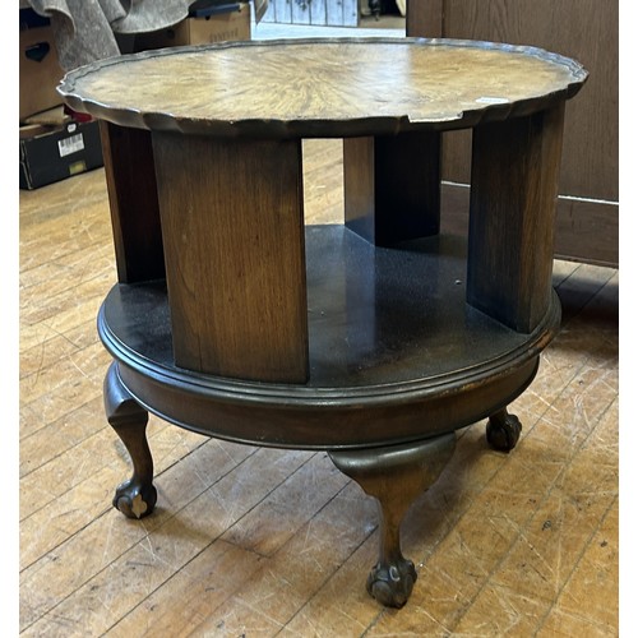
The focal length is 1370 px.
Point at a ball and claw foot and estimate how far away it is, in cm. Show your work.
Location: (392, 583)
Edge pixels: (370, 595), (415, 569)
Size in pixels = sqrt((415 - 370)^2 + (595 - 569)^2) = 52 px
Real size ≈ 6.1 cm
Distance = focal length * real size / size in pixels = 1370 * 6.1 / 52 = 160.7 cm
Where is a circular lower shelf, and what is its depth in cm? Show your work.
Location: (355, 351)
Edge pixels: (121, 370), (554, 332)
Size in pixels = sqrt((554 - 121)^2 + (370 - 332)^2) = 435 px
Real size ≈ 51.7 cm
Distance = focal length * real size / size in pixels = 1370 * 51.7 / 435 = 162.8 cm
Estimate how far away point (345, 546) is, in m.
1.748
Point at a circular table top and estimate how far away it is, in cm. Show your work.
Location: (323, 84)
Edge pixels: (63, 92), (583, 81)
Size in pixels = sqrt((583 - 63)^2 + (92 - 81)^2) = 520 px
Real size ≈ 62.3 cm
Distance = focal length * real size / size in pixels = 1370 * 62.3 / 520 = 164.1 cm
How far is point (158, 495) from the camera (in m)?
1.870
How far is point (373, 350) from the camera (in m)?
1.632
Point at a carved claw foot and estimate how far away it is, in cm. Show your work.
Location: (394, 503)
Edge pixels: (385, 604), (400, 445)
Size in pixels = sqrt((400 - 385)^2 + (604 - 445)^2) = 160 px
Real size ≈ 18.5 cm
Distance = focal length * real size / size in pixels = 1370 * 18.5 / 160 = 158.4 cm
